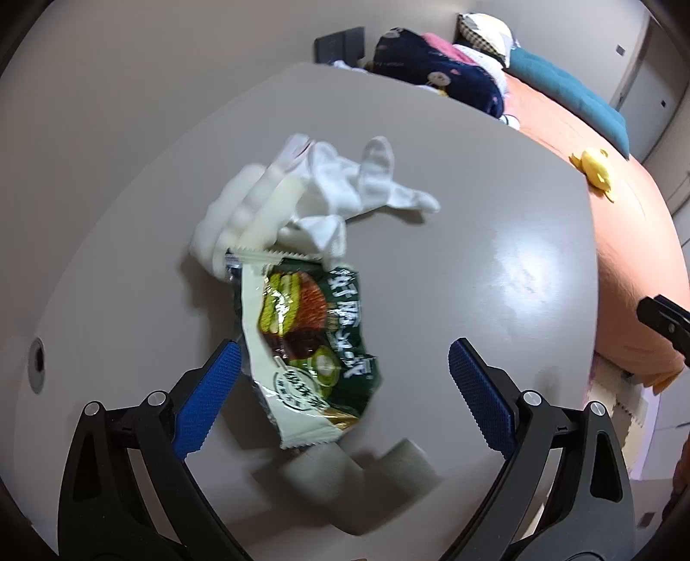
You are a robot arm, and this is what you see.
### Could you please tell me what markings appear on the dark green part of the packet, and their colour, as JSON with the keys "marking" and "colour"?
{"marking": "large printed characters", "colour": "white"}

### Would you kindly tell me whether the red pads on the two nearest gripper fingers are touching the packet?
The pads are actually blue rather than red, and they are not touching the packet.

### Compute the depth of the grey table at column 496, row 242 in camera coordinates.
The camera sees the grey table at column 496, row 242 at a depth of 19.1 centimeters.

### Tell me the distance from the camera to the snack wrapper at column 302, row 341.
Relative to the camera, the snack wrapper at column 302, row 341 sits at a depth of 12.8 centimeters.

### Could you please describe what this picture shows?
A gripper with blue pads reaches over a grey table holding a food packet, a pale ribbed object, a crumpled white cloth item and a bent grey item, with a bed-like orange surface in the background.

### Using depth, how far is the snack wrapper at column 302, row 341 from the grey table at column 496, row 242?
The grey table at column 496, row 242 lies at a distance from the snack wrapper at column 302, row 341 of about 16.7 centimeters.

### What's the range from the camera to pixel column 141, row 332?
Pixel column 141, row 332 has a depth from the camera of 15.2 centimeters.

